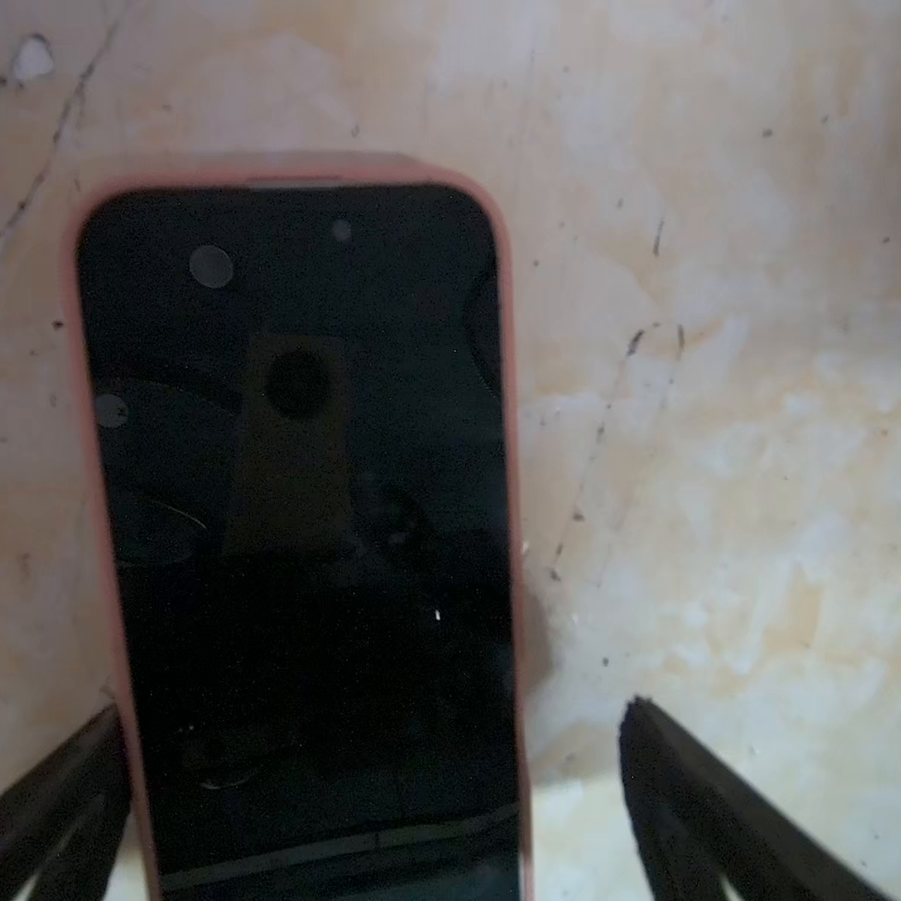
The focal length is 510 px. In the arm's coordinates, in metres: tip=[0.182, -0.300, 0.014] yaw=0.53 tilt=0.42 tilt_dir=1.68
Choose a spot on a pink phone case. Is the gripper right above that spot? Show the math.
Pink phone case: pixel (290, 170)
Going straight down, the gripper lands at: (370, 726)
Error right in the picture ≈ -0.014 m
Error up in the picture ≈ 0.097 m
Picture right, in the arm's axes = (cos(yaw), sin(yaw)) = (cos(0.53), sin(0.53)) = (0.863, 0.506)
Picture up, in the arm's axes = (-sin(yaw), cos(yaw)) = (-0.506, 0.863)
Move = error right * picture right + error up * picture up = -0.014 * (0.863, 0.506) + 0.097 * (-0.506, 0.863) = (-0.061, 0.077) m
Target = tip + move = (0.182, -0.300) + (-0.061, 0.077) = (0.121, -0.223) m
Distance to move = sqrt((-0.061)^2 + 0.077^2) = 0.098 m
Lined up (within 0.02 m)? 0.098 >= 0.02, so no
